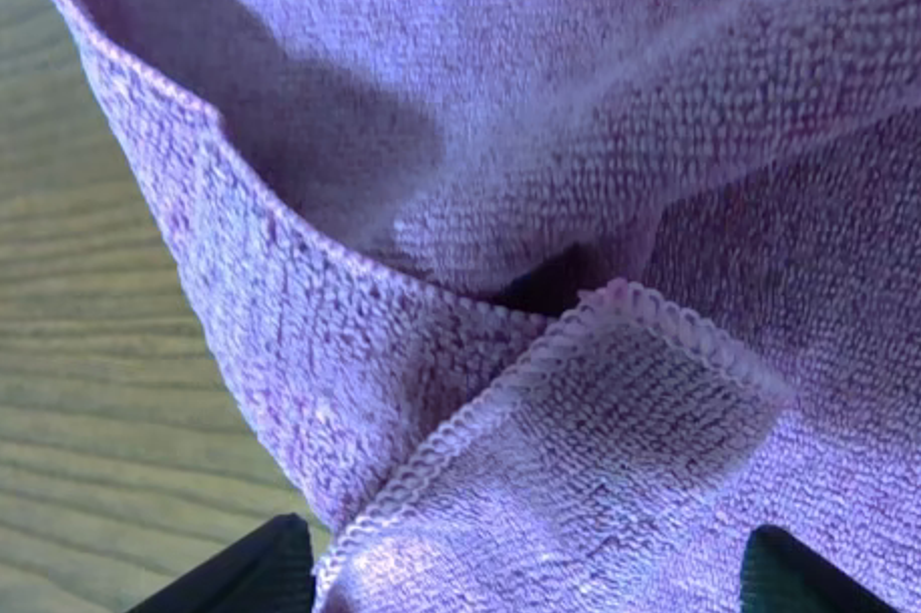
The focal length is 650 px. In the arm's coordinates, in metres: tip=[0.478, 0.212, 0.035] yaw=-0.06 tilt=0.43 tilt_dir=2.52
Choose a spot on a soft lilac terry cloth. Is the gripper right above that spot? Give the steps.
Soft lilac terry cloth: pixel (849, 155)
Going straight down, the gripper lands at: (550, 534)
Error right in the image: about 0.040 m
Error up in the image: about 0.061 m
Image right, in the arm's axes = (cos(yaw), sin(yaw)) = (cos(-0.06), sin(-0.06)) = (0.998, -0.060)
Image up, in the arm's axes = (-sin(yaw), cos(yaw)) = (0.060, 0.998)
Move = error right * image right + error up * image up = 0.040 * (0.998, -0.060) + 0.061 * (0.060, 0.998) = (0.044, 0.058) m
Goal = tip + move = (0.478, 0.212) + (0.044, 0.058) = (0.522, 0.270) m
Length of the move = sqrt(0.044^2 + 0.058^2) = 0.073 m
Lined up (within 0.02 m)? 0.073 >= 0.02, so no
